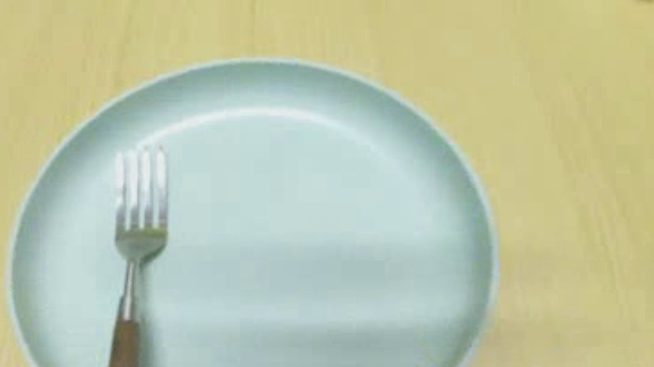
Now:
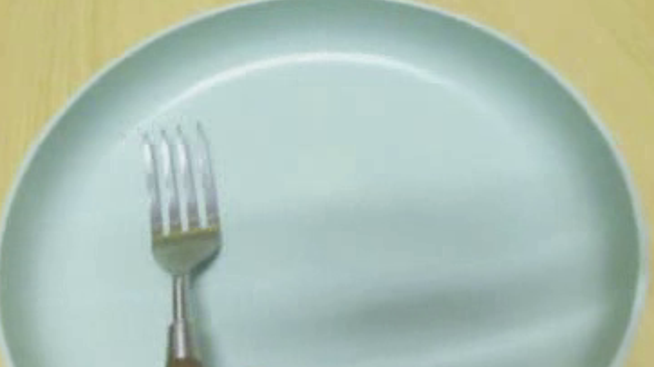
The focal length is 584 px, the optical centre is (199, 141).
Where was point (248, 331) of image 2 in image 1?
[175, 314]
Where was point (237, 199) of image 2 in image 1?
[187, 215]
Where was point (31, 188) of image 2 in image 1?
[46, 186]
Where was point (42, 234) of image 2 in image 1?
[47, 221]
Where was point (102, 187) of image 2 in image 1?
[99, 191]
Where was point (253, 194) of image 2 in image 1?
[216, 216]
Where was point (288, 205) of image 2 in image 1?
[232, 230]
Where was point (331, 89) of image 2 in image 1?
[292, 144]
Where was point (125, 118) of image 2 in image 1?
[128, 140]
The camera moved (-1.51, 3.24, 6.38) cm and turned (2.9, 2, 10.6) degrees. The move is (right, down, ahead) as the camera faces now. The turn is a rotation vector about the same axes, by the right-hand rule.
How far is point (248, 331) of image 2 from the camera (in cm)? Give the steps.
In image 1: (175, 314)
Lens distortion: too large to triangulate
Depth by eye ≈ 17.2 cm
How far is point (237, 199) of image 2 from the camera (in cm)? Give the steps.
In image 1: (187, 215)
Lens distortion: too large to triangulate
Depth by eye ≈ 20.7 cm
